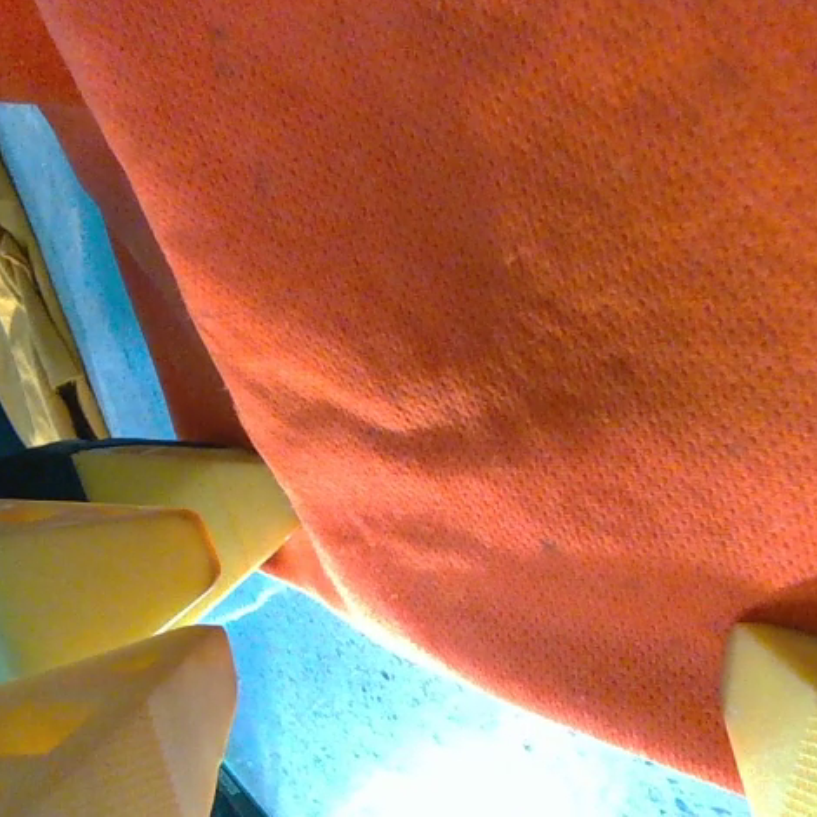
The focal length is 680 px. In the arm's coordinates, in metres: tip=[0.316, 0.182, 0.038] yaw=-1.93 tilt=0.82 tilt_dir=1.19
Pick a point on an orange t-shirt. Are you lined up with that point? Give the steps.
Orange t-shirt: at (602, 296)
Going straight down, the gripper lands at: (571, 592)
Error right in the picture ≈ 0.002 m
Error up in the picture ≈ 0.047 m
Picture right, in the arm's axes = (cos(yaw), sin(yaw)) = (cos(-1.93), sin(-1.93)) = (-0.352, -0.936)
Picture up, in the arm's axes = (-sin(yaw), cos(yaw)) = (0.936, -0.352)
Move = error right × picture right + error up × picture up = 0.002 × (-0.352, -0.936) + 0.047 × (0.936, -0.352) = (0.043, -0.018) m
Target = tip + move = (0.316, 0.182) + (0.043, -0.018) = (0.359, 0.164) m
Distance to move = √(0.043² + (-0.018)²) = 0.047 m
Lined up (within 0.02 m)? 0.047 ≥ 0.02, so no
